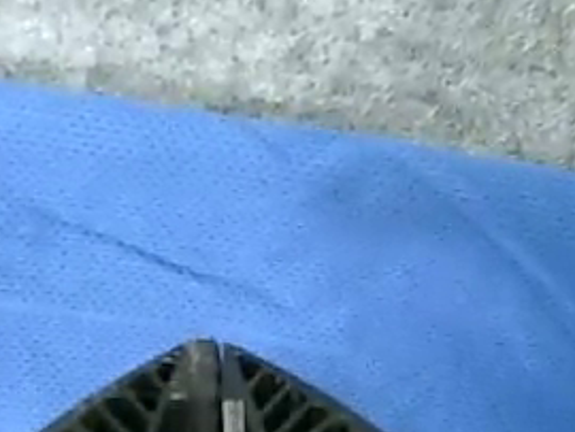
i need the depth for the spot at (446, 230)
[centimeters] Format: JSON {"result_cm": 15.8}
How far into the scene is the spot at (322, 109), counting from the camera? [centimeters] Format: JSON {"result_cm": 15.5}
At what distance from the camera does the spot at (71, 364) appear? [centimeters] Format: JSON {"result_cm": 15.9}
Between the spot at (352, 128) and the spot at (490, 426), what's the distance? [centimeters] Format: JSON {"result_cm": 5.6}
